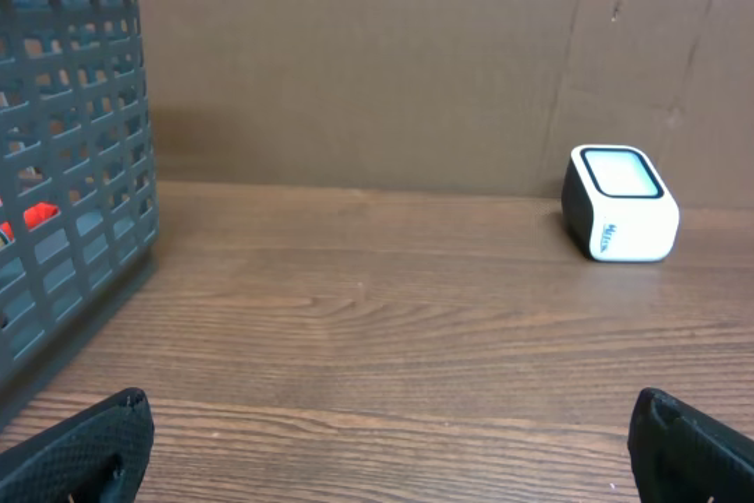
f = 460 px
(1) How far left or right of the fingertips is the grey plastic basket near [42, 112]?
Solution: left 198 mm
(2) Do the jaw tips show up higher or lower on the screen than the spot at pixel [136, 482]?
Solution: higher
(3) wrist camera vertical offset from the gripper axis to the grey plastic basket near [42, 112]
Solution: up 31 mm
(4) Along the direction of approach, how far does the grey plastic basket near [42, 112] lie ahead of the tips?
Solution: 198 mm
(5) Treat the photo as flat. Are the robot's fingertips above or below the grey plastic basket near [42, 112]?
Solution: below
